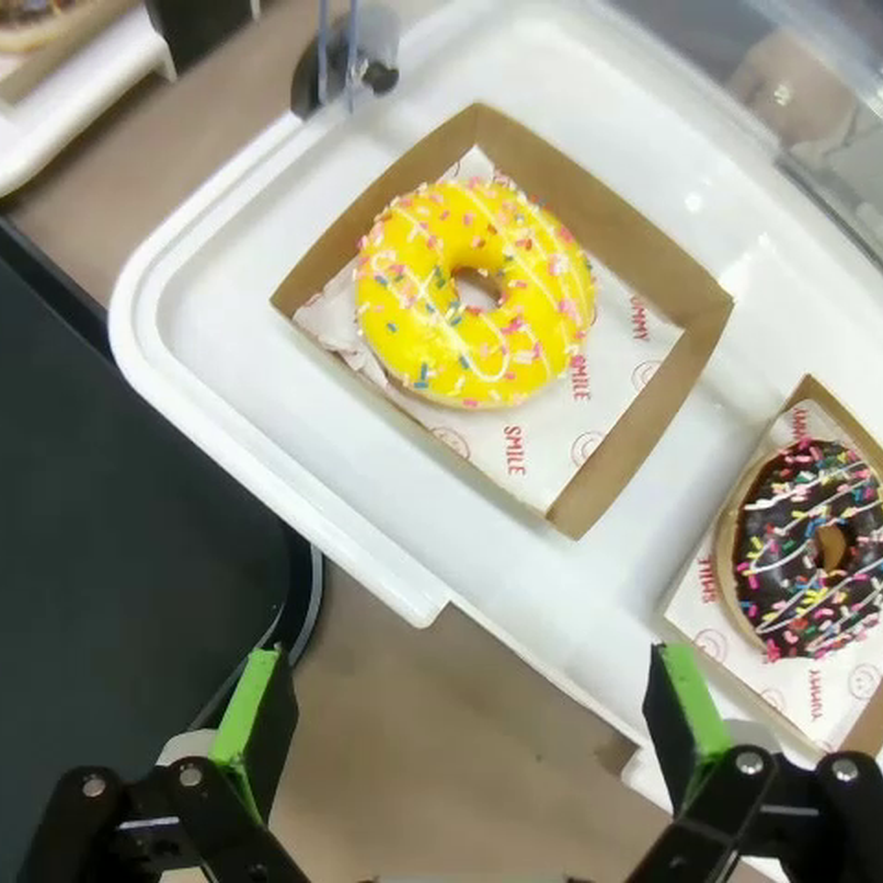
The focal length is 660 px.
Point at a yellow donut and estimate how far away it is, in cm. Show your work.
Location: (466, 357)
Opposite edges: (357, 293), (593, 293)
Apparent size = 593 - 357 = 236 px
Physical size ≈ 8.9 cm
Distance from the camera = focal length * physical size / apparent size = 660 * 8.9 / 236 = 24.9 cm
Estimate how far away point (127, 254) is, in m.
0.255
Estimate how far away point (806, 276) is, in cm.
30.4
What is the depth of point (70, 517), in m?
0.238
